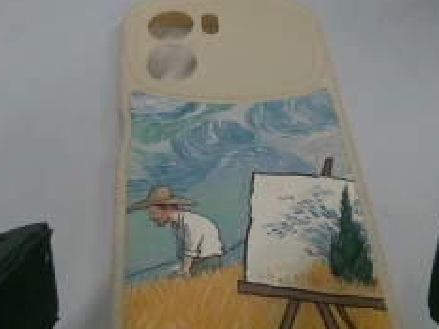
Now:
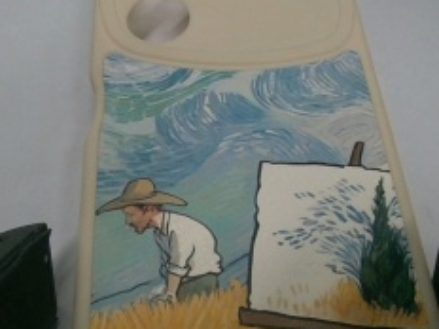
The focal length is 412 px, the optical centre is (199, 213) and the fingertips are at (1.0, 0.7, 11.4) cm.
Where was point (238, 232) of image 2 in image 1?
[236, 225]
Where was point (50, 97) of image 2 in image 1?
[84, 124]
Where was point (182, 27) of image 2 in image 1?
[190, 70]
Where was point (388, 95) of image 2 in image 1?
[353, 122]
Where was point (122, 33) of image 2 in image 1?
[143, 75]
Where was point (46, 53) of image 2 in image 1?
[80, 90]
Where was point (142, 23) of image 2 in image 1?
[158, 67]
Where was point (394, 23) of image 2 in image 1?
[360, 65]
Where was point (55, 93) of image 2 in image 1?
[88, 121]
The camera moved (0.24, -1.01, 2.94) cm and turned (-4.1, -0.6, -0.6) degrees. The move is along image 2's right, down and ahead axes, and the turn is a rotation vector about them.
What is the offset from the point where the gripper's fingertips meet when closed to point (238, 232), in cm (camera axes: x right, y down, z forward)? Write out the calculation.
In image 1: (236, 225)
Lens distortion: small
Corrected for the turn = (236, 225) rotated by (4.1, 0.6, 0.6) degrees = (240, 196)
Shift in y = 196 − 232 = -36 px
Pixels from centre = 196 − 213 = -17 px
Depth = (focal length × move down − pixels from centre × move ahead) / shift = (412 × (-1.01) − (-17) × 2.94) / (-36) = (-416.12 − (-49.98)) / (-36) = -366.14 / (-36) = 10.2 cm
Right of the camera = (x − centre x) × depth / focal length = (238 − 199) × 10.2 / 412 = 1.0 cm
Down from the camera = (y − centre y) × depth / focal length = (232 − 213) × 10.2 / 412 = 0.5 cm
Offset = (right, down, depth) − fingertips = (1.0, 0.5, 10.2) − (1.0, 0.7, 11.4) = (0.0, -0.2, -1.2) cm
Is that point where the fingertips would close? yes
